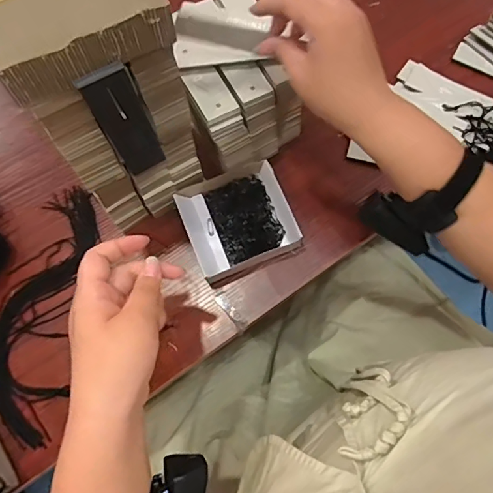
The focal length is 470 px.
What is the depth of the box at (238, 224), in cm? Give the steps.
Edges: (189, 242), (287, 201)
Physical size ≈ 11.0 cm
Size in pixels = √((287 - 189)² + (242 - 201)²) = 106 px
Distance from the camera = focal length × physical size / size in pixels = 470 × 11.0 / 106 = 48.8 cm
